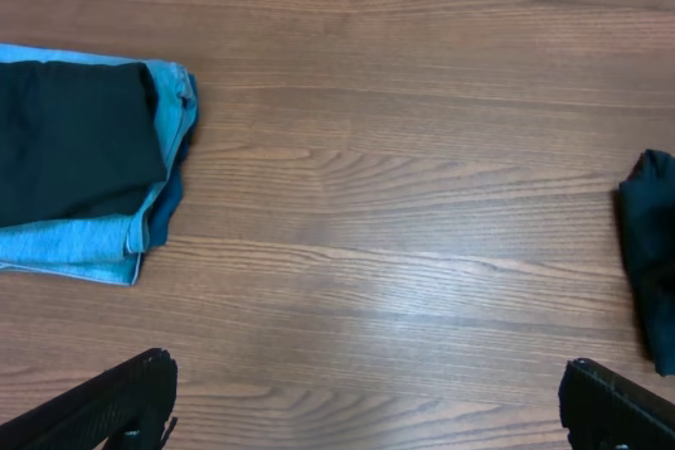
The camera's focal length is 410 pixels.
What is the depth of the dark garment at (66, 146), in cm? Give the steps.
Physical size ~ 15.6 cm
Edge pixels: (66, 63), (66, 218)
Size in the image = 218 - 63 = 155 px
Distance = focal length * physical size / size in the image = 410 * 15.6 / 155 = 41.3 cm
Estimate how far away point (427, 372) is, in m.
0.46
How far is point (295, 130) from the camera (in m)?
0.53
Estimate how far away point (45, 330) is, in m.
0.47
